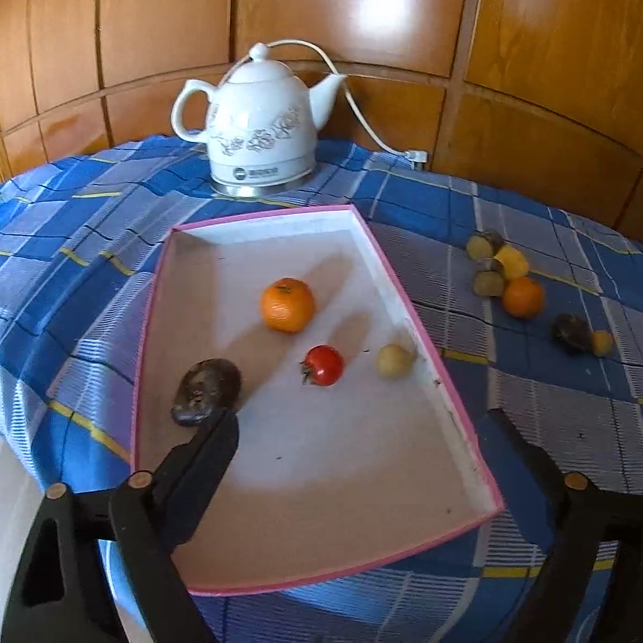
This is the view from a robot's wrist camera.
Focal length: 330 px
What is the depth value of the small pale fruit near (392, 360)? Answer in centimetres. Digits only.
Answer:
21.1
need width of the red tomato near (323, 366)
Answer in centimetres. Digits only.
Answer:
2.7
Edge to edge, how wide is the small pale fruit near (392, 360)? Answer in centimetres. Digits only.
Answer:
2.4
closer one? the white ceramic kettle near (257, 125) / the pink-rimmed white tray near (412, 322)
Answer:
pink-rimmed white tray
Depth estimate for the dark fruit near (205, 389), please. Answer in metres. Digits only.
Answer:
0.171
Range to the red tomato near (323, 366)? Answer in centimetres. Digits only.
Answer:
20.1
